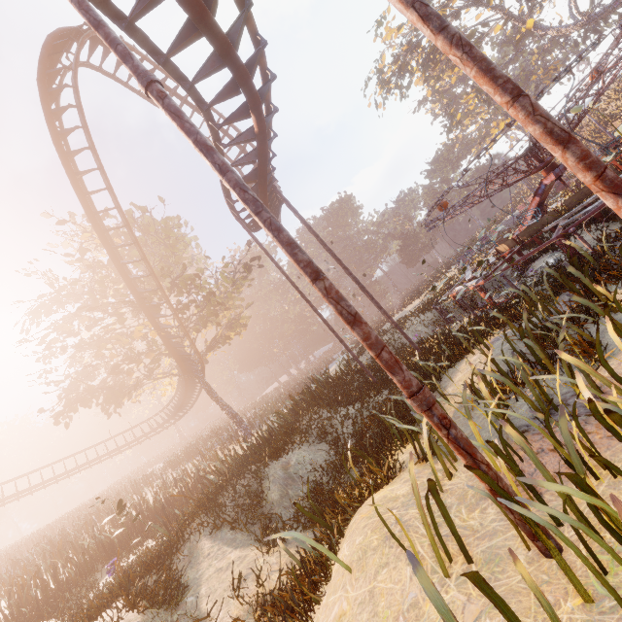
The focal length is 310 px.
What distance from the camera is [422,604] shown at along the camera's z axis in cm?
260

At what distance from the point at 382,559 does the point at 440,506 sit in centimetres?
122

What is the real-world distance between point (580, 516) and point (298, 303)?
6836cm

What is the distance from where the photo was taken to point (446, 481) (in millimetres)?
4246

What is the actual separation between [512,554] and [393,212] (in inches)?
3124

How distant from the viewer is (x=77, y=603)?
9398 millimetres

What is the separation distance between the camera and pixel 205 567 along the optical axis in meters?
7.12

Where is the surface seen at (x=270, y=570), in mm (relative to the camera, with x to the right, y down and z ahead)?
(-772, 4973, 5949)

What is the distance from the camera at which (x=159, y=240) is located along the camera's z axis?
2256 cm

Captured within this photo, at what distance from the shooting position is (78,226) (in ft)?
81.2

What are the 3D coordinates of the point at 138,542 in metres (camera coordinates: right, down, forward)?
(-6.57, 8.83, 11.85)

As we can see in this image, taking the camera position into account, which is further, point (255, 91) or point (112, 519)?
point (112, 519)

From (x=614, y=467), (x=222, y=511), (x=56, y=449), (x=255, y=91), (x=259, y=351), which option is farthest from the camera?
(x=56, y=449)

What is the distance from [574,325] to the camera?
5496 mm

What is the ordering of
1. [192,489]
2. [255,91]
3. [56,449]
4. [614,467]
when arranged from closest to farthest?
1. [614,467]
2. [255,91]
3. [192,489]
4. [56,449]

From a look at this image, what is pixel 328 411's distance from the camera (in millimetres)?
10633

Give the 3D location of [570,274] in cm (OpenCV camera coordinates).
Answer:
(684, -96, 819)

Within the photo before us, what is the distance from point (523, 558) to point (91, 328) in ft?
74.8

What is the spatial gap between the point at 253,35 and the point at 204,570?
1271 cm

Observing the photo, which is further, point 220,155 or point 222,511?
point 222,511

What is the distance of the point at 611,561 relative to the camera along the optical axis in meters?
2.06

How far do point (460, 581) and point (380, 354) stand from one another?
6.71 feet

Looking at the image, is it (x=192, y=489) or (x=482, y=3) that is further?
(x=482, y=3)
